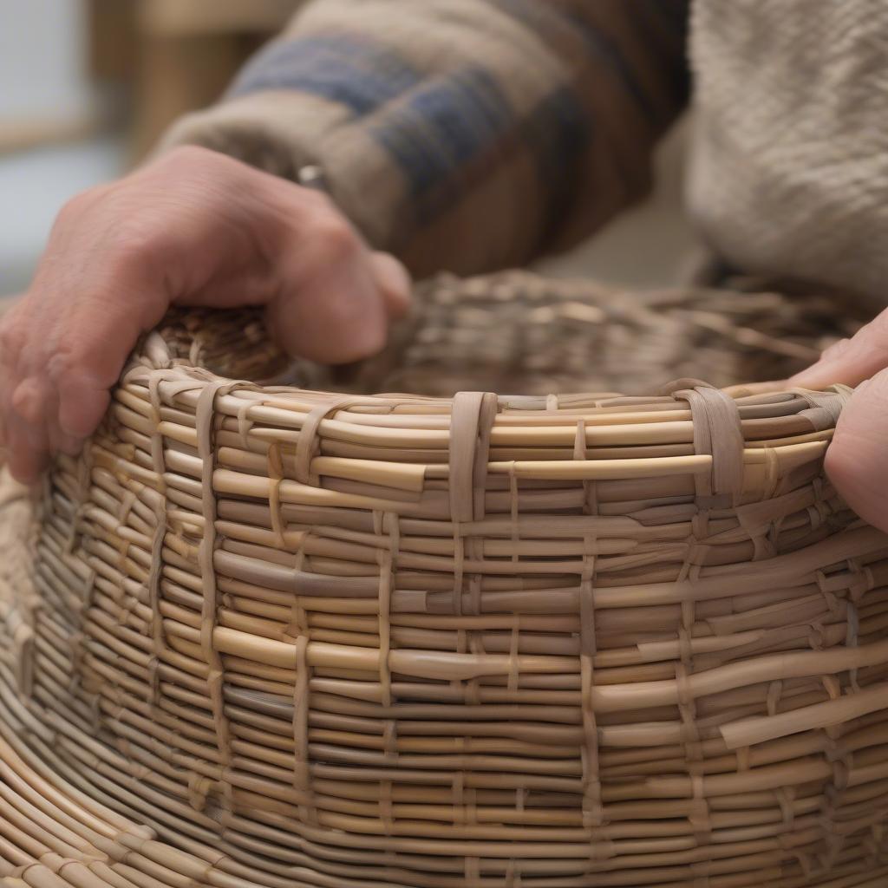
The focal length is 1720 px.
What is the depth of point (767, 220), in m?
0.62
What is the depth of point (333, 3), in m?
0.72
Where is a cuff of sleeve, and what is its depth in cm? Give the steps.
Pixel: (298, 147)
Endpoints: (190, 114), (401, 197)
Span in pixels = √((401 − 190)² + (197 − 114)²) = 227 px
True span ≈ 8.3 cm
Distance from the camera = focal length × true span ÷ span in pixels = 1720 × 8.3 ÷ 227 = 62.9 cm
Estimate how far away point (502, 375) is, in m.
0.67
